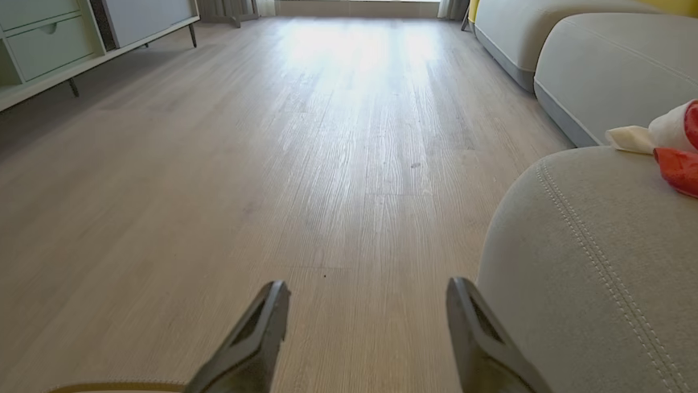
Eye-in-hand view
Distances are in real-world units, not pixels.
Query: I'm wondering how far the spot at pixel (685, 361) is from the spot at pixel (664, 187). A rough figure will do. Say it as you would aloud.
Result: nineteen centimetres
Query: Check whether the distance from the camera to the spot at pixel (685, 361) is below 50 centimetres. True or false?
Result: true
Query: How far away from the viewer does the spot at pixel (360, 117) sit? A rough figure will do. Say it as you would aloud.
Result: one hundred fifty-two centimetres
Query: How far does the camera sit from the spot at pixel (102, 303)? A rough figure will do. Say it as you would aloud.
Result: seventy-five centimetres
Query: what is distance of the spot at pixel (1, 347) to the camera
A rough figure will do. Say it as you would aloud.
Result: sixty-seven centimetres
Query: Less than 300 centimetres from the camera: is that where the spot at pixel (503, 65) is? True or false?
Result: true
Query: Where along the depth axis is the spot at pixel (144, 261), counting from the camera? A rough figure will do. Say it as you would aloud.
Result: eighty-five centimetres
